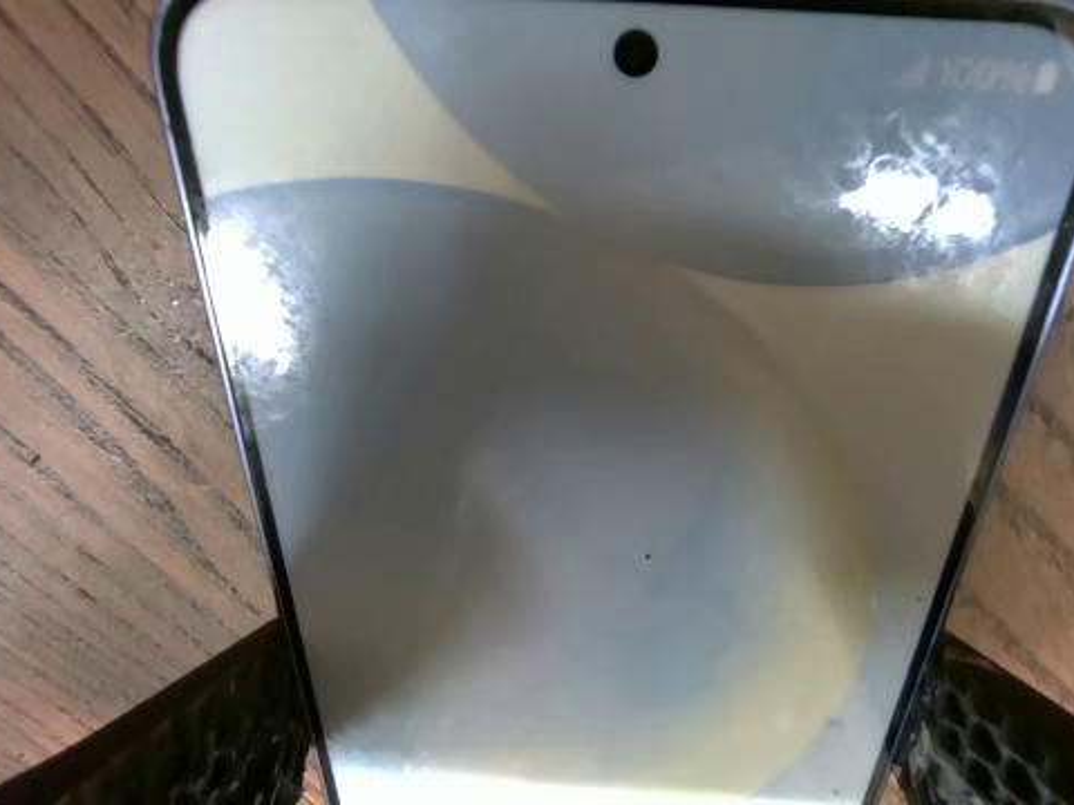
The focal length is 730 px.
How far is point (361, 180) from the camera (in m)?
0.061
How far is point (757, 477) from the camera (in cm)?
7.1
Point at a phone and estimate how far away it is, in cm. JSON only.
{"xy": [632, 249], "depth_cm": 6.2}
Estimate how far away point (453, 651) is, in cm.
8.3
